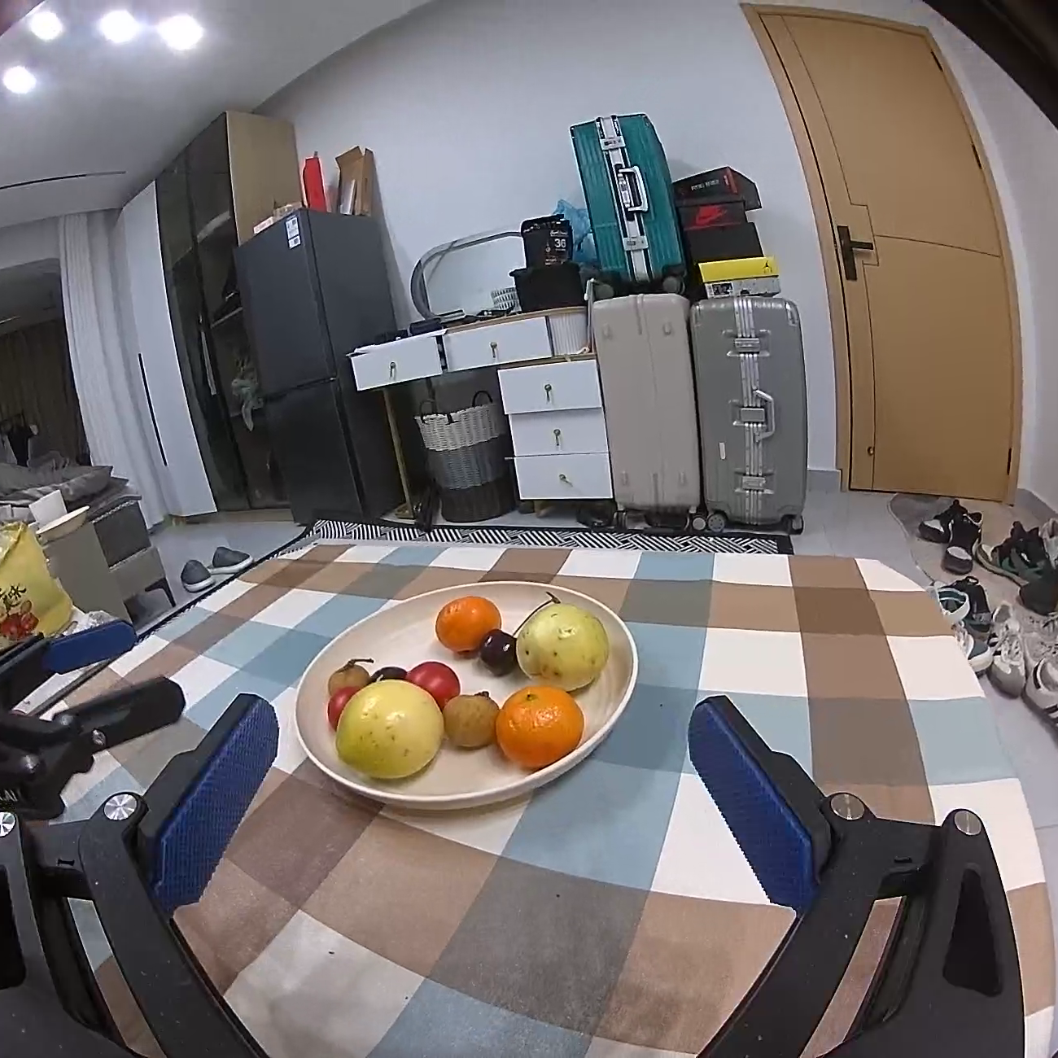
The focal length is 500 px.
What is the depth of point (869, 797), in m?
0.17
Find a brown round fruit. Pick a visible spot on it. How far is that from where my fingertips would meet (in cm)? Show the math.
Where the fingertips would meet: at (488, 698), depth ≈ 12.9 cm
Brown round fruit: at (470, 714), depth ≈ 25.3 cm
Forward = object depth - fingertip depth = 25.3 - 12.9 = 12.4 cm
Right of the fingertips ≈ -0.8 cm
Down from the fingertips ≈ 4.3 cm
Straight-line distance = √(forward² + right² + down²) = √(12.4² + (-0.8)² + 4.3²) = 13.1 cm
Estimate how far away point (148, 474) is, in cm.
307.1
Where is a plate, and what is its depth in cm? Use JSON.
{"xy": [399, 633], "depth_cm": 36.7}
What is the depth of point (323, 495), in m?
2.34
